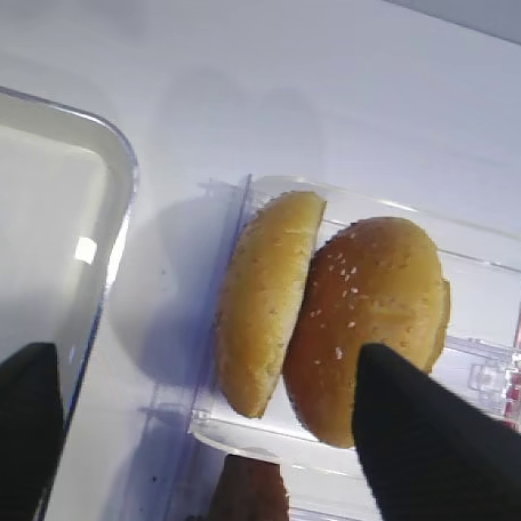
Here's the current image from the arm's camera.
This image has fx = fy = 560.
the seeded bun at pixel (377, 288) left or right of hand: Right
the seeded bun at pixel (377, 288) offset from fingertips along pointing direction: 7.6 cm
